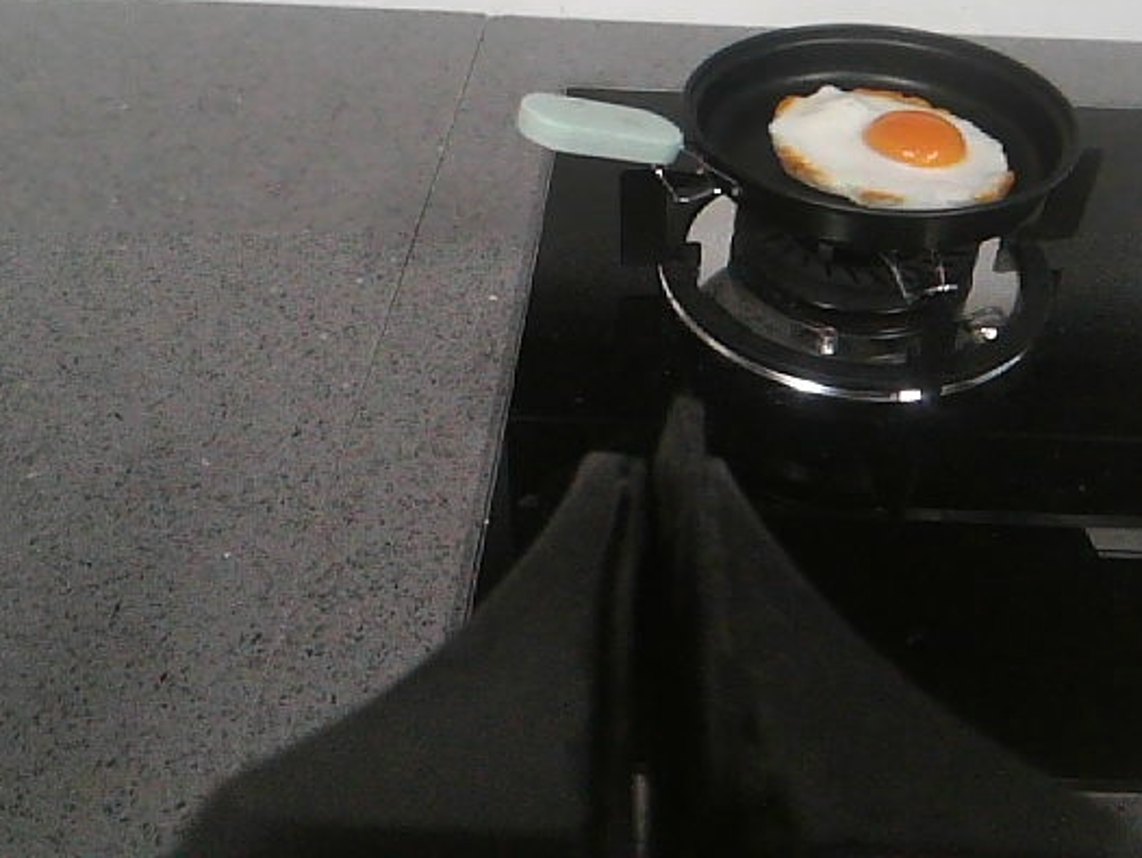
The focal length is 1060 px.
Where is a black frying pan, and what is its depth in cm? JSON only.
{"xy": [737, 103], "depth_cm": 48.6}
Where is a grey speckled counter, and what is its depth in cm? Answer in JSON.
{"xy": [209, 359], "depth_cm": 44.9}
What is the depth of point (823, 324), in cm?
44.9
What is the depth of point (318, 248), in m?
0.511
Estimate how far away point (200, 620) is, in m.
0.354
